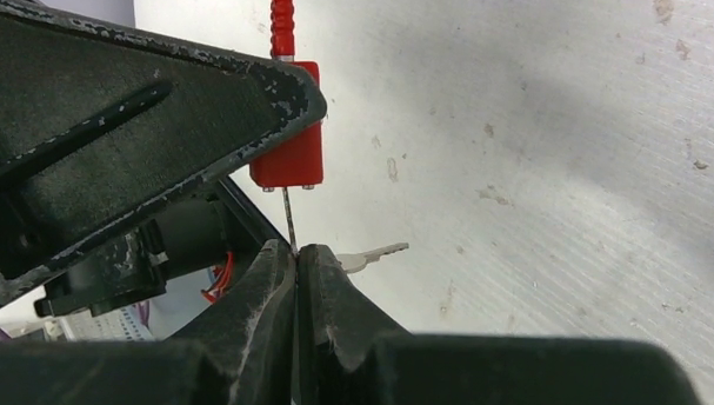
Which one is less deep in the scene, the spot at pixel (21, 100) or the spot at pixel (152, 267)? -> the spot at pixel (21, 100)
camera-to-spot at pixel (100, 272) minus camera-to-spot at pixel (359, 313)? -> 25.7 centimetres
Verify: the spot at pixel (85, 26) has smaller depth from the camera than the spot at pixel (532, 8). -> yes
How far does the spot at pixel (100, 272) sit from the spot at pixel (359, 313)? -> 31.7 centimetres
What depth would a depth sensor at the camera report for the spot at pixel (153, 237)? -> 39.2 centimetres
